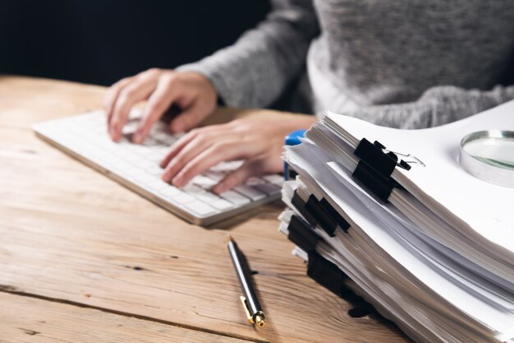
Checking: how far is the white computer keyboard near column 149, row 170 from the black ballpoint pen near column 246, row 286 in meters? Looks like 0.220 m.
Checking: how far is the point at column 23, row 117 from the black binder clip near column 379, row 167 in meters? My estimate is 0.547 m.
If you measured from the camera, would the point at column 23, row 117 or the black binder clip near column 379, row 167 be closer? I'd say the black binder clip near column 379, row 167.
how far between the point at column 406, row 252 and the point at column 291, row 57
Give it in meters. ~0.679 m
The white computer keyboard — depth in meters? It's roughly 0.842 m from the lens.
